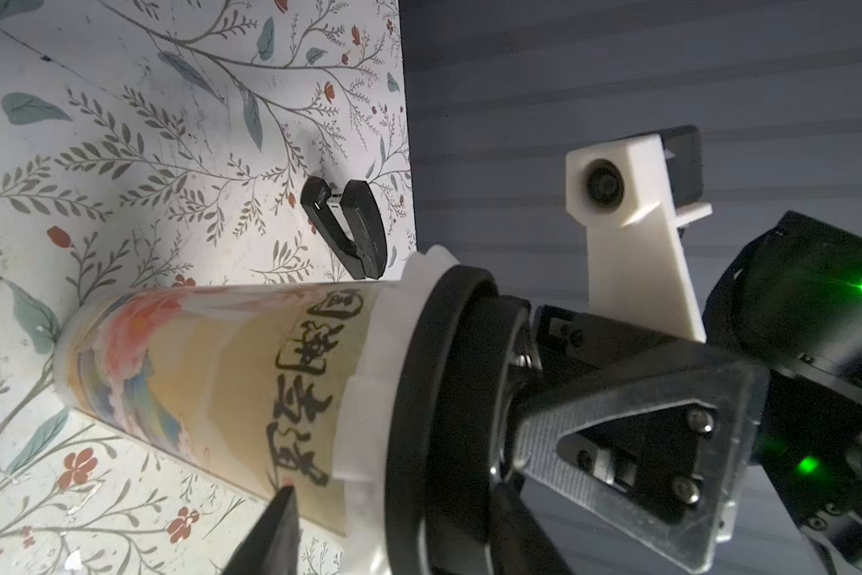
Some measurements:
Would the gripper still be short of the pale cream-yellow milk tea cup located at column 209, row 376 after advancing 5.6 centimetres in the direction it points? Reply YES or NO. Answer: NO.
Is the leak-proof paper located at column 372, row 413 inside 5 centimetres of the manipulator's finger tips? Reply YES or NO. Answer: YES.
Say whether the arm needs to shift left or right to align with the black lid located at column 439, row 432. Answer: Right.
Whether the pale cream-yellow milk tea cup located at column 209, row 376 is to the gripper's right. Reply YES or NO. Answer: NO.
From the camera, how far is the black lid located at column 439, row 432, in centimetres? Answer: Approx. 9.1 centimetres.
